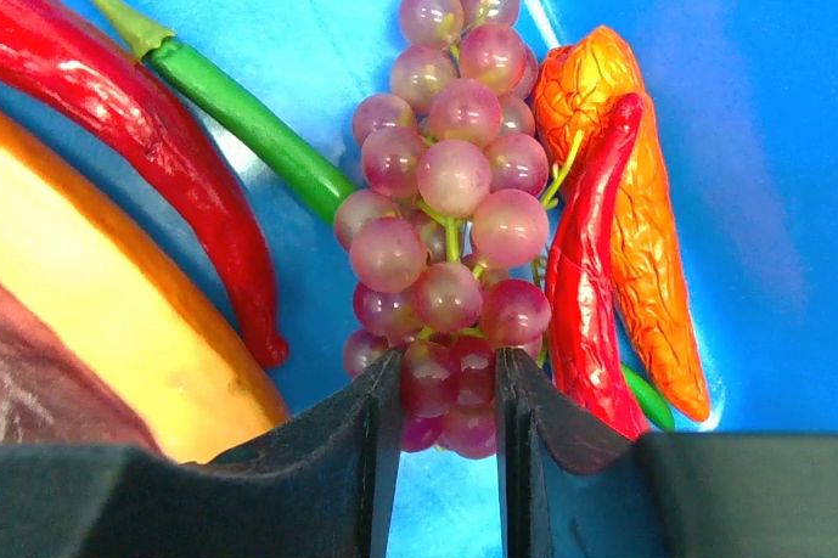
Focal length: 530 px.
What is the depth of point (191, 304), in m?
0.131
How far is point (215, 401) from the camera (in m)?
0.134
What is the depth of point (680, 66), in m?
0.148
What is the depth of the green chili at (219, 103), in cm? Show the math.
Actual size ≈ 1.1 cm
Endpoints: (209, 115), (237, 83)
Size in pixels = √((237 - 209)² + (115 - 83)²) = 43 px
Depth = focal length · actual size / size in pixels = 530 · 1.1 / 43 = 13.6 cm
